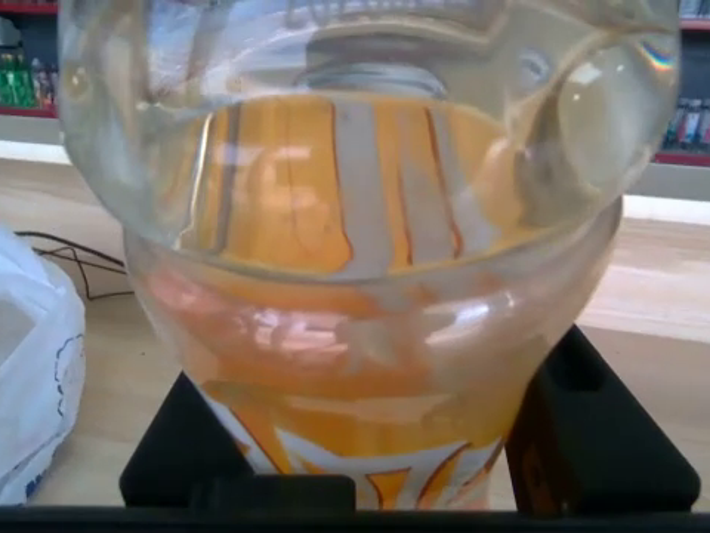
Q: Estimate how far from the lens point <51, 468> is. Measure in cm. Reply in plain English.
A: The camera is 34.0 cm from point <51, 468>.
Q: depth of point <123, 388>
Measure in cm. Reply in plain English.
A: About 42.7 cm from the camera.
Q: Please estimate how far point <621, 298> lies from point <95, 436>. Measure in cm. Reply in plain English.
A: 52.2 cm
Q: How far does the camera sit from point <77, 462> (cm)? Reply in plain English.
A: It's 34.9 cm away.
Q: How far from the camera would you say point <95, 436> is (cm)? Reply in plain English.
A: Point <95, 436> sits about 37.5 cm away.
Q: At what distance from the camera does point <621, 298> appear (cm)? Reply in plain English.
A: About 51.8 cm from the camera.
Q: What's the range from the camera to point <688, 184> (cm)? Reply in plain English.
A: It's roughly 41.3 cm from the lens.
Q: Depth estimate for point <660, 326>, please. Measure in cm. Reply in plain English.
A: I'd say 51.8 cm.
